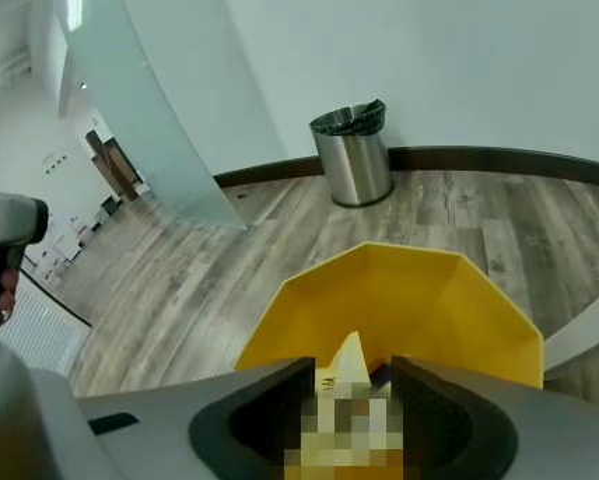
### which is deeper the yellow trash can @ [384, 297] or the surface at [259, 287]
The surface at [259, 287]

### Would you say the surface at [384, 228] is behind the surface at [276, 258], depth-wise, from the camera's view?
No

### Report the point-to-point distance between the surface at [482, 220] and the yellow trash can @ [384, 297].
19.6 in

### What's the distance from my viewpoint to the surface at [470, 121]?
20.3 in

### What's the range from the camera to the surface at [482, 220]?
17.9 in

